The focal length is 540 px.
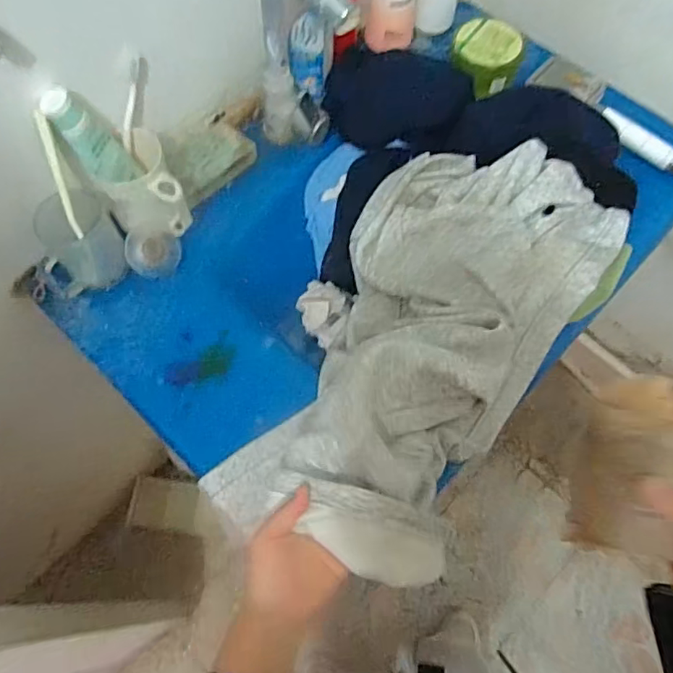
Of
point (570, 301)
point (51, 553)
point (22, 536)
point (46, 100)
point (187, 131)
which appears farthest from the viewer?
point (51, 553)

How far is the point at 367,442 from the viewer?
0.475 meters

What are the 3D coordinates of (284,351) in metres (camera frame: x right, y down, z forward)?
(-0.062, 0.018, 0.633)

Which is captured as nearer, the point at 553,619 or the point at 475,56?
the point at 475,56

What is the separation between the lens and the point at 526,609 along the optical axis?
119.0 centimetres

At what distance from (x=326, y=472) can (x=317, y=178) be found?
44.2cm

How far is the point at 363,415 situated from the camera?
484 millimetres

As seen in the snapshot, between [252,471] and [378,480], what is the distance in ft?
0.474

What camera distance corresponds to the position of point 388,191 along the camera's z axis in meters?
0.694

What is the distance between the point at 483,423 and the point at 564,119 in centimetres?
42.7

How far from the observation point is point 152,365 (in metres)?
0.602

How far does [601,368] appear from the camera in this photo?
126.1 centimetres

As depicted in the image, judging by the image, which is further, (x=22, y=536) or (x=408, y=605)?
(x=408, y=605)

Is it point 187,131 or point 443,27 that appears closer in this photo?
point 187,131

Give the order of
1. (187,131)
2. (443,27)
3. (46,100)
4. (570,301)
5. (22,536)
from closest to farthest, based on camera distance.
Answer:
(46,100), (570,301), (187,131), (443,27), (22,536)

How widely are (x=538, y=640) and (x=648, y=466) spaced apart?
1015 mm

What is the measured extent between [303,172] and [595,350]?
865 millimetres

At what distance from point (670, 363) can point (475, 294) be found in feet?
2.656

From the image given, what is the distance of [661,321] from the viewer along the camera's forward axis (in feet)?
3.771

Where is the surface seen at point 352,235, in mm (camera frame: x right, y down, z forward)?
(21, -130, 706)

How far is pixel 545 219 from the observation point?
0.626m

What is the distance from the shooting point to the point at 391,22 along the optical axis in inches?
29.87

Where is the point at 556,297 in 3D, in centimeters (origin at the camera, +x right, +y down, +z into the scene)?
(24.5, -4.2, 60.6)
